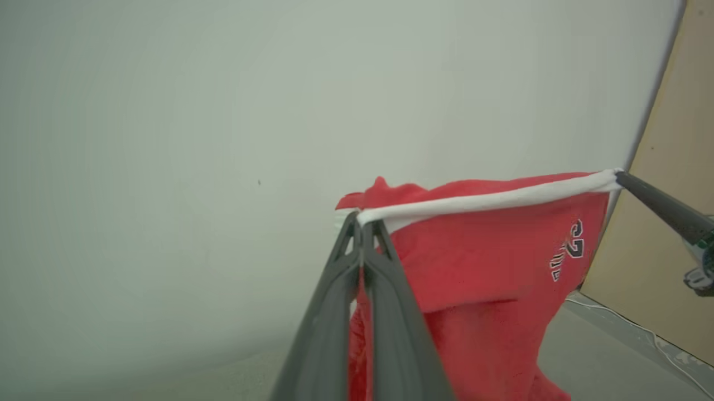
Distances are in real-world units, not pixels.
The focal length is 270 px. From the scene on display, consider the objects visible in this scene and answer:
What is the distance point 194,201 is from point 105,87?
0.176m

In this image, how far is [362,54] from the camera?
1.458 feet

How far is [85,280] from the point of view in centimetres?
36.5

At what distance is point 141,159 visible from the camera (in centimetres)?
35.3

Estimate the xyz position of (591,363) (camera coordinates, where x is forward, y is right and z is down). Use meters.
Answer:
(0.445, 0.410, 0.298)

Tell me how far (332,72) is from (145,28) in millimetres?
246

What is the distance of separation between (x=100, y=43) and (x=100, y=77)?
39 mm

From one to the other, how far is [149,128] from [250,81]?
0.145m

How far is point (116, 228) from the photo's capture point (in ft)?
1.195

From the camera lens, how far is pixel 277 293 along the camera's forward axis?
1.668 ft

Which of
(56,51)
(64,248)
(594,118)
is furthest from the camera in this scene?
(594,118)

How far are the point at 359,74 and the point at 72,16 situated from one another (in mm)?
365

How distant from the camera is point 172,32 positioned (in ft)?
1.075

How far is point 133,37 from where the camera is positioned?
312 mm

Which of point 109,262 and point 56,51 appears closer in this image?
point 56,51

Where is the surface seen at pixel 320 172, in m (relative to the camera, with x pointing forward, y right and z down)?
(0.473, -0.059, -0.033)

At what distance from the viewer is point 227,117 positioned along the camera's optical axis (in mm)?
384

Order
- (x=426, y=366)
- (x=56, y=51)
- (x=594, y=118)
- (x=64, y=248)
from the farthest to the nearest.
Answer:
(x=594, y=118) > (x=64, y=248) > (x=56, y=51) > (x=426, y=366)

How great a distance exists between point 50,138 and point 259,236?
289 mm

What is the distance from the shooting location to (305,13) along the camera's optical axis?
1.277 feet

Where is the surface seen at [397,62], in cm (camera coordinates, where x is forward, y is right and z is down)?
(47.6, 7.6, -22.9)

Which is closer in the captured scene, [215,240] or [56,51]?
[56,51]

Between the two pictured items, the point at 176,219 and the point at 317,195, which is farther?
the point at 317,195
